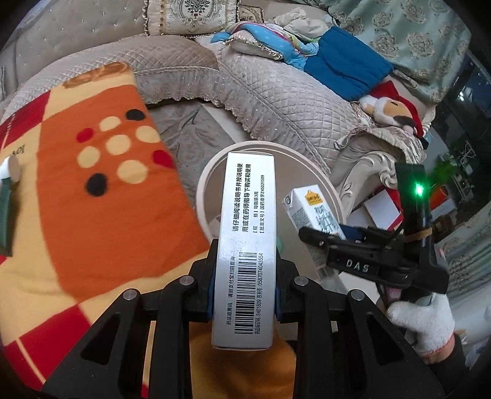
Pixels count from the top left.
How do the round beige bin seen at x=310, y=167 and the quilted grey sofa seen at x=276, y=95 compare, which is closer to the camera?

The round beige bin.

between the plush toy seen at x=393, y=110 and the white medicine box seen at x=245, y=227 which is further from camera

The plush toy.

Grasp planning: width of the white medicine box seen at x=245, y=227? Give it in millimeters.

28 mm.

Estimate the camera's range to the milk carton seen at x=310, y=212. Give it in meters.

0.208 m.

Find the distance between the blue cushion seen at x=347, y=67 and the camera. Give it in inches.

26.9 in.

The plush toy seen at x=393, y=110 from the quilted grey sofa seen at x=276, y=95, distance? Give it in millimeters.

563 mm.

